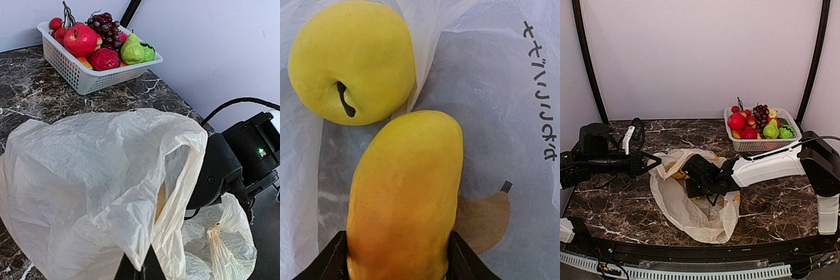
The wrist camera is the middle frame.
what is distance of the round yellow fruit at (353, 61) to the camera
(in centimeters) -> About 8.8 centimeters
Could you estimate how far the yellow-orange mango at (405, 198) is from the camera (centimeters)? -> About 8.0 centimeters
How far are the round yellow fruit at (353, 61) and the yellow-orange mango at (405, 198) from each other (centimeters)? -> About 6.8 centimeters
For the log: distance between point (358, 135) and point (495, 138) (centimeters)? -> About 9.6 centimeters
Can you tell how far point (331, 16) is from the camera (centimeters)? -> About 7.9 centimeters
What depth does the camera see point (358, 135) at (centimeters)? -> About 13.8 centimeters
